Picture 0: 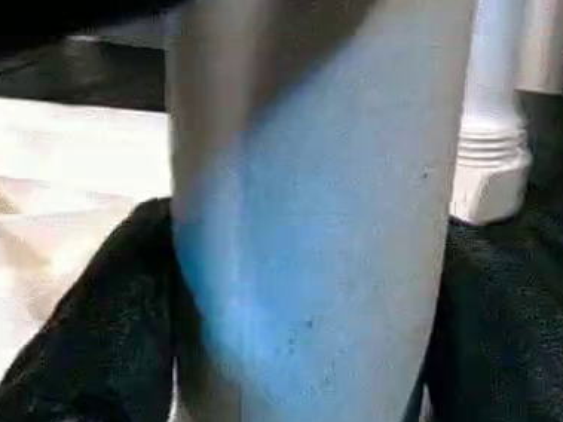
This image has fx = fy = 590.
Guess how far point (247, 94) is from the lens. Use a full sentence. Measured from the camera, point (247, 94) is 70mm away.
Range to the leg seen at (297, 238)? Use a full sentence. The leg seen at (297, 238) has a depth from the camera of 74mm.
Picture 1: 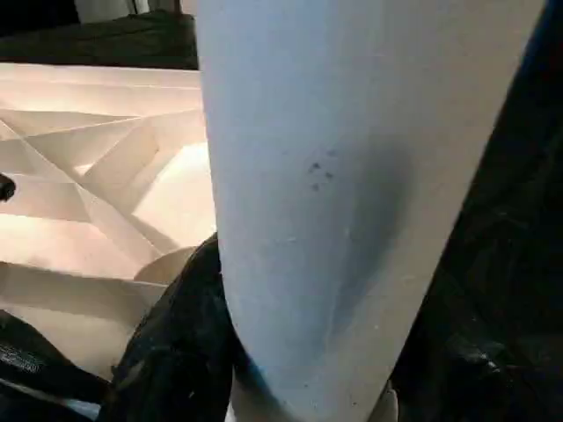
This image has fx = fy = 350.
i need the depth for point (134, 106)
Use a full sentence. The depth of point (134, 106) is 342mm.
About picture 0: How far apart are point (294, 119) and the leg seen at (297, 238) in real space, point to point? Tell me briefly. Straight-line distance, point (294, 119) to the leg seen at (297, 238): 15mm.
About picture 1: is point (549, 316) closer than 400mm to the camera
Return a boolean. true
